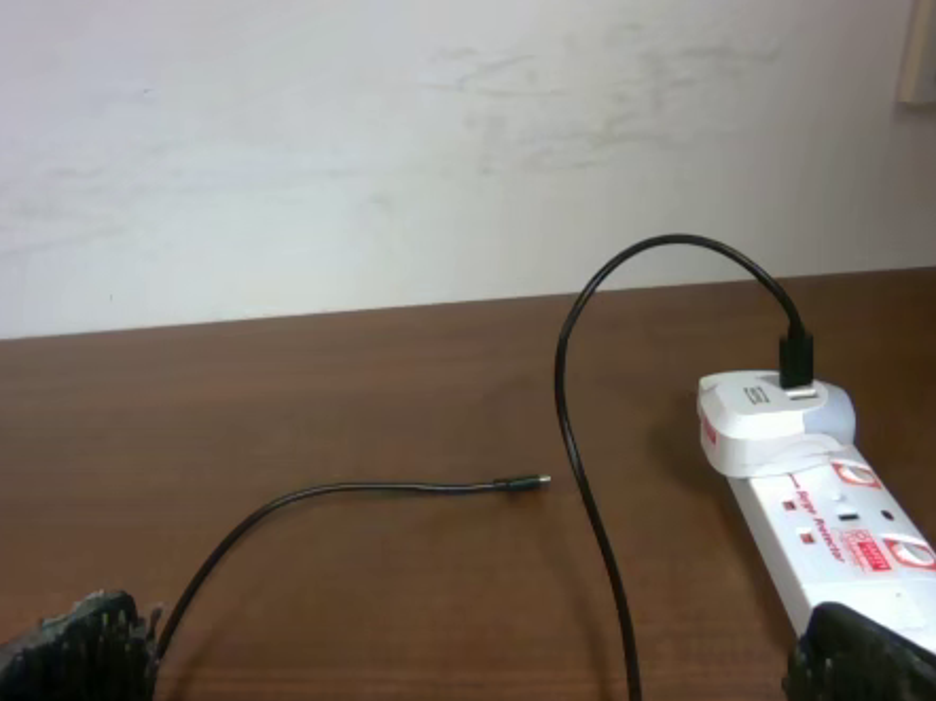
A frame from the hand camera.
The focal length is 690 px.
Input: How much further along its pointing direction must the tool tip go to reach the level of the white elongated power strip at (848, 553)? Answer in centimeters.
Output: 16.1 cm
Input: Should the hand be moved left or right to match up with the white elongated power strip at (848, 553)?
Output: right
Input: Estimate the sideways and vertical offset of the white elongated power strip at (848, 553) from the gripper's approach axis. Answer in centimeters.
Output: right: 15.5 cm, down: 11.5 cm
